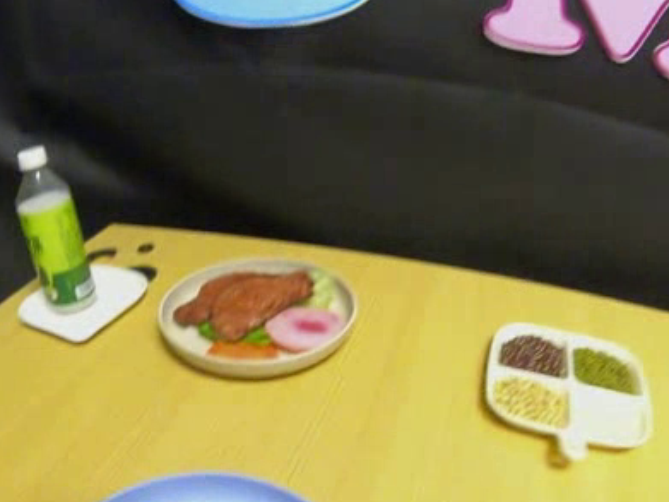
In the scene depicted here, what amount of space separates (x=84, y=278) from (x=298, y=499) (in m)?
0.422

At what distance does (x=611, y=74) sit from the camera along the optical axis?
0.604 m

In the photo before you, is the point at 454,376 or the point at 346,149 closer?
the point at 454,376

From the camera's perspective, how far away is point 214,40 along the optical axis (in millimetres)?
710

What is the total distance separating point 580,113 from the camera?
63.8 centimetres

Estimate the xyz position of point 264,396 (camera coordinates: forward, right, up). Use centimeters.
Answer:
(48.0, -6.2, -14.7)

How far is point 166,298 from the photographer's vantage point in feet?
1.952

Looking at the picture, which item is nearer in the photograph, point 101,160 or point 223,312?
point 223,312

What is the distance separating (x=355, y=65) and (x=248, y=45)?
14.3cm

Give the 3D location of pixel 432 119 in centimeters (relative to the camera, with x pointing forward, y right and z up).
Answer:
(69.8, 12.4, 19.8)

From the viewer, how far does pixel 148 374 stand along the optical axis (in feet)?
1.663

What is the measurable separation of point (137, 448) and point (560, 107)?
0.636 metres

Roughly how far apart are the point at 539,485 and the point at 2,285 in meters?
1.001

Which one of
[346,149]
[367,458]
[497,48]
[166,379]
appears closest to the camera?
[367,458]

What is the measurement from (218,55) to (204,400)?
52.8 cm

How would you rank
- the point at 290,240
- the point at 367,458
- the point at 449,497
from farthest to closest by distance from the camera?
1. the point at 290,240
2. the point at 367,458
3. the point at 449,497

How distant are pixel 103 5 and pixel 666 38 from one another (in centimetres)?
74.3

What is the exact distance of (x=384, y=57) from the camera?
0.675 meters

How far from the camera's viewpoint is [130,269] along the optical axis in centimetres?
74.5

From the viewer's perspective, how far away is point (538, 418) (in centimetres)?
43.6

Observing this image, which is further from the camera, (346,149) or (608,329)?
(346,149)

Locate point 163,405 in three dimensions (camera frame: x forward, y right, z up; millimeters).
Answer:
(461, -152, -152)

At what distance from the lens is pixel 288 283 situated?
2.057 feet
